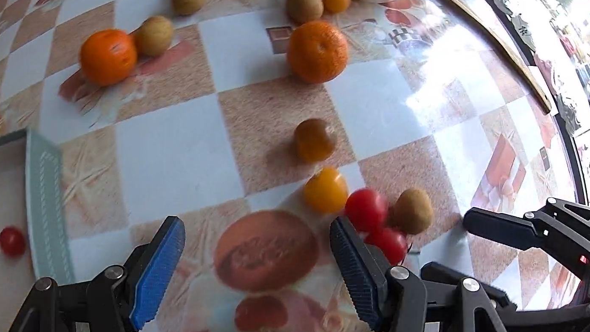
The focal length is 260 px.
> If the smaller orange at (109, 52) and the small yellow tomato at (326, 192) swapped places, on which side of the smaller orange at (109, 52) would the small yellow tomato at (326, 192) then be in the image, left or right?
left
> Which side of the pale speckled fruit at (154, 35) do I nudge, right or left, so it ends up farther from the middle of the image?
right
> To keep a tool well away from the small yellow tomato at (326, 192), on which side of the smaller orange at (109, 52) should it wait, right or left in the image?
left
